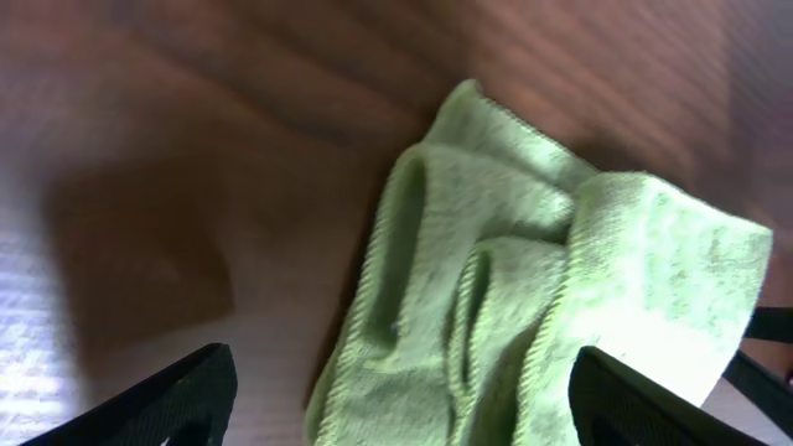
What's the approach-axis offset to the cloth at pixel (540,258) from the fingertips? 0.038m
Horizontal and vertical move so the jaws point at the cloth? 0.045m to the right / 0.007m up
